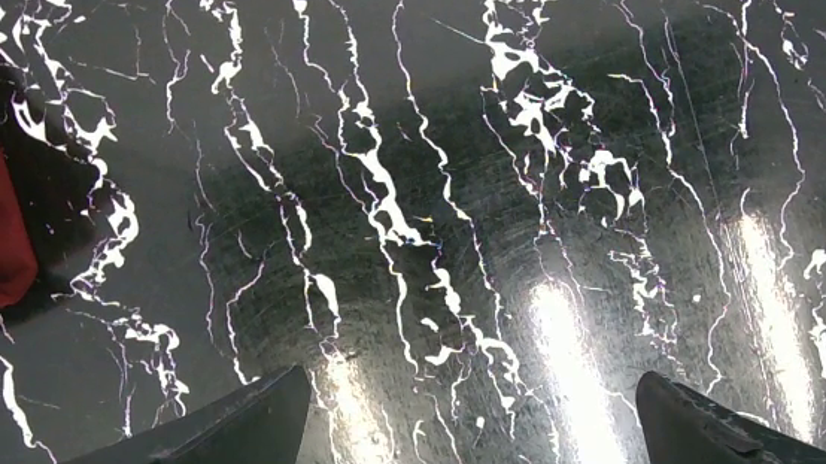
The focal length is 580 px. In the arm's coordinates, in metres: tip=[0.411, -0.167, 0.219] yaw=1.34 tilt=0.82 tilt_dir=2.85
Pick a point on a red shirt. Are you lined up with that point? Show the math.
Red shirt: at (12, 239)
Where the gripper would land if lowered straight down: (451, 327)
Error right in the image: about -0.249 m
Error up in the image: about 0.048 m
Image right, in the arm's axes = (cos(yaw), sin(yaw)) = (cos(1.34), sin(1.34)) = (0.229, 0.973)
Image up, in the arm's axes = (-sin(yaw), cos(yaw)) = (-0.973, 0.229)
Move = error right * image right + error up * image up = -0.249 * (0.229, 0.973) + 0.048 * (-0.973, 0.229) = (-0.104, -0.231) m
Target = tip + move = (0.411, -0.167) + (-0.104, -0.231) = (0.307, -0.398) m
Distance to move = sqrt((-0.104)^2 + (-0.231)^2) = 0.253 m
Lined up (within 0.02 m)? 0.253 >= 0.02, so no
